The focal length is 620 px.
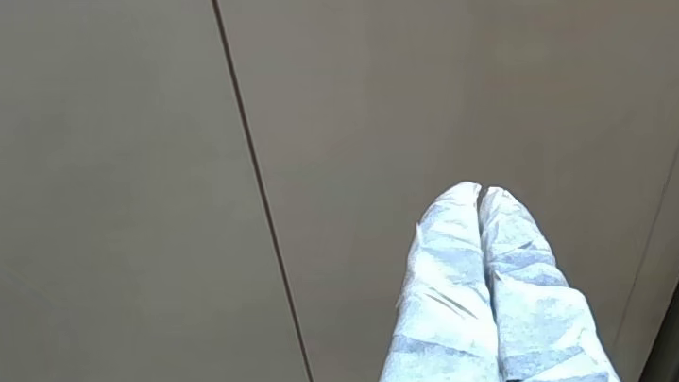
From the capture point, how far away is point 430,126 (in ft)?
2.001

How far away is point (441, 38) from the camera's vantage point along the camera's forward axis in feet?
1.810

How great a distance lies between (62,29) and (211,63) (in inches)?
4.60

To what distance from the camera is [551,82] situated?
0.580 meters

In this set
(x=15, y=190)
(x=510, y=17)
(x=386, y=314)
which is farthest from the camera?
(x=386, y=314)

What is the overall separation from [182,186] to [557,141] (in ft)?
1.275

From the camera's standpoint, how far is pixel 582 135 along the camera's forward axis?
2.028 ft

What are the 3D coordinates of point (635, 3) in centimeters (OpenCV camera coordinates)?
(26.5, -16.9, 53.1)

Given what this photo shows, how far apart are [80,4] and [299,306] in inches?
16.10

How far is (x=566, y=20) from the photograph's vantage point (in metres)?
0.541

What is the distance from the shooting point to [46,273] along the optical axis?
72.5cm

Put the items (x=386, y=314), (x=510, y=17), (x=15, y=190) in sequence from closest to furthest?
(x=510, y=17) < (x=15, y=190) < (x=386, y=314)

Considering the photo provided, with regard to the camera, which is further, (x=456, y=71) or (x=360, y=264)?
(x=360, y=264)

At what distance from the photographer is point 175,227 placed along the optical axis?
686 millimetres

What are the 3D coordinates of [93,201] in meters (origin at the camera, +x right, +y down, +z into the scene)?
(-0.247, 0.013, 0.662)

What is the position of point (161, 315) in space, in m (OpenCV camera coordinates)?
(-0.215, 0.153, 0.775)

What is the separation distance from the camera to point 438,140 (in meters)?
0.619

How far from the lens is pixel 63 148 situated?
62.1cm

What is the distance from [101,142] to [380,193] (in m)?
0.273

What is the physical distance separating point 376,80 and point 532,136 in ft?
0.568

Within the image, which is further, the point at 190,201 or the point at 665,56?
the point at 190,201

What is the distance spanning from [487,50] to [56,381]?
0.704 m

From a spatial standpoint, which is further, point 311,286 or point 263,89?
point 311,286
